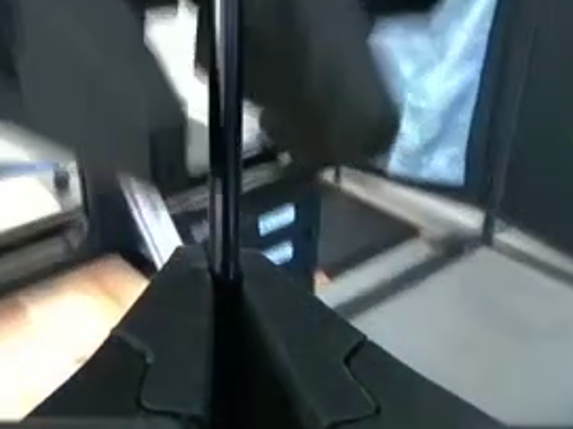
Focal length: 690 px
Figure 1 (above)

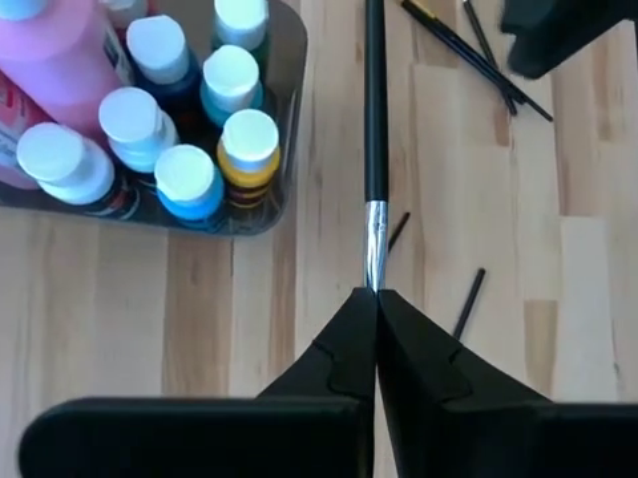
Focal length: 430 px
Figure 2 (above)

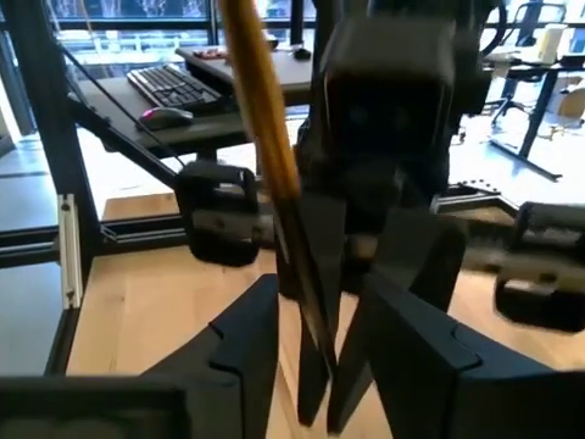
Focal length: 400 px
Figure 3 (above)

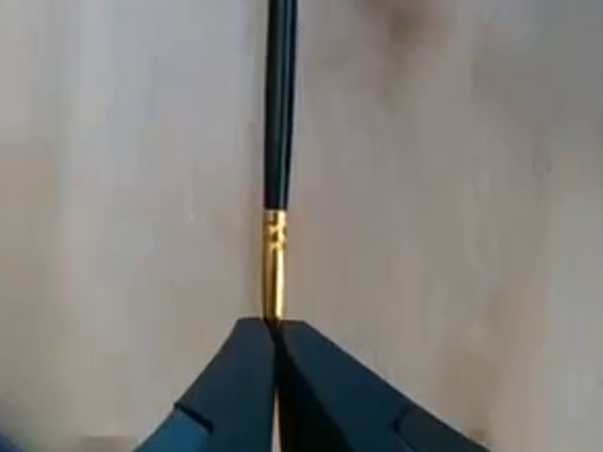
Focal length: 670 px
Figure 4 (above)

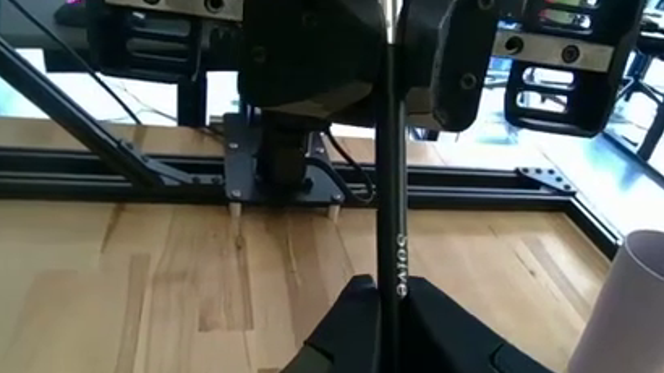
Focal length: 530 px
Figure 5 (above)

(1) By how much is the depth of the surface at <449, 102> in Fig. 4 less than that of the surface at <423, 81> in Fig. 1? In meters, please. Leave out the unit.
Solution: 2.04
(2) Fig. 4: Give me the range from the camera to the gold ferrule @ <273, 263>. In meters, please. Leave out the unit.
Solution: 0.14
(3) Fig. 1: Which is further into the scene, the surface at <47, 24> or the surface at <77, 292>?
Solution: surface at <77, 292>
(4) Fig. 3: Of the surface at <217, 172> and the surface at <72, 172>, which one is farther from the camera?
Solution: surface at <72, 172>
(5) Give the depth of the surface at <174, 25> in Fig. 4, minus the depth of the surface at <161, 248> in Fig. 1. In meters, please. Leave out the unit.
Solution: -0.38
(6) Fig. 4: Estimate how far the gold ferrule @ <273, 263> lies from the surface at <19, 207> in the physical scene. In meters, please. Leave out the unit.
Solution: 0.06
